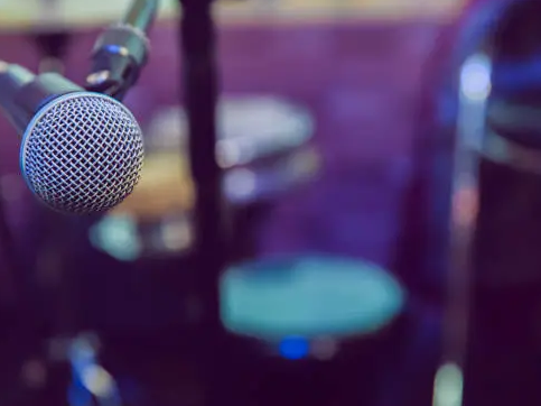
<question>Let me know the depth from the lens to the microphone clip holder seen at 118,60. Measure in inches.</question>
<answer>Close to 21.2 in.</answer>
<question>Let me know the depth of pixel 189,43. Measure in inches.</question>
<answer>Close to 25.8 in.</answer>
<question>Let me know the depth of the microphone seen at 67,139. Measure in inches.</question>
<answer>Close to 19.4 in.</answer>
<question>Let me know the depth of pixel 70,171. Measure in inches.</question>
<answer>Close to 19.5 in.</answer>
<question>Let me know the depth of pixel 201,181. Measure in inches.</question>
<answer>Close to 26.9 in.</answer>
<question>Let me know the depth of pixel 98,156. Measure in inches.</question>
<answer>Close to 19.5 in.</answer>
